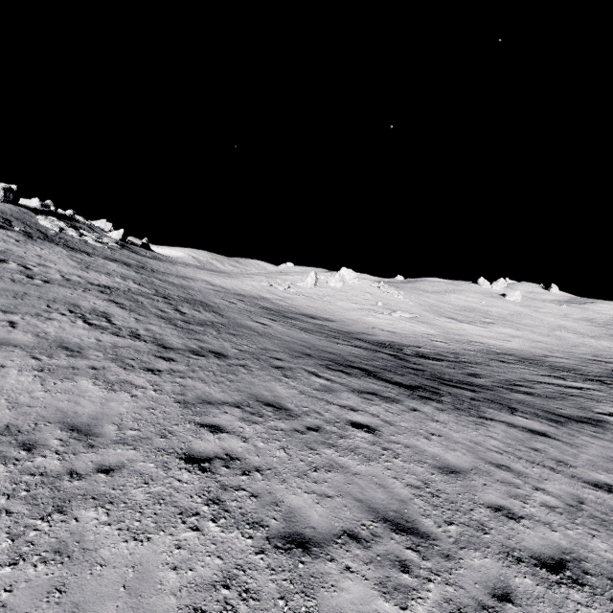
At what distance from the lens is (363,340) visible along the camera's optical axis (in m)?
22.8

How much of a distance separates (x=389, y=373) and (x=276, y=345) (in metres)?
5.37

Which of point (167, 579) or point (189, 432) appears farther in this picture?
point (189, 432)

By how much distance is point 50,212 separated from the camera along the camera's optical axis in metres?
43.6

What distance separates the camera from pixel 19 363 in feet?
24.0

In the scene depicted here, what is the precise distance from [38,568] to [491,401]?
14185mm

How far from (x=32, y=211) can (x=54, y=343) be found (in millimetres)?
41641

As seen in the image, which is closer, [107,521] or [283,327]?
[107,521]

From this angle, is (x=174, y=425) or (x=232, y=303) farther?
(x=232, y=303)

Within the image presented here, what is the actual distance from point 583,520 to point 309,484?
17.8 feet

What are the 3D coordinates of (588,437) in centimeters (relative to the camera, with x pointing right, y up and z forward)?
(984, -456, 1070)

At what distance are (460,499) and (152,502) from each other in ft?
17.6

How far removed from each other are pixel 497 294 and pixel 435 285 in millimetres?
16681

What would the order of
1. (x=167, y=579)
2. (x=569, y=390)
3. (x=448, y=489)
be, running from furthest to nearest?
(x=569, y=390) → (x=448, y=489) → (x=167, y=579)

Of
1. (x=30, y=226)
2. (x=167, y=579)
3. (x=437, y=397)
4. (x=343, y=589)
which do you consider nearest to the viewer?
(x=167, y=579)

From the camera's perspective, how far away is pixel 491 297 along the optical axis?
226 feet

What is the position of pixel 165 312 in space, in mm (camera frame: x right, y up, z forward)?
(-7087, -312, 15375)

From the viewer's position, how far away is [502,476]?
6.93 m

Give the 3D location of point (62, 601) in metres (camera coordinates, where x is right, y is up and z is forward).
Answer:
(-2.38, -2.88, 2.99)

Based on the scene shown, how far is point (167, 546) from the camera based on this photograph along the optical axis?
147 inches

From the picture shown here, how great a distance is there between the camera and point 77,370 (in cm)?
764

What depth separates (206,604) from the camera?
322 centimetres

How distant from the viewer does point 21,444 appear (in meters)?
4.86
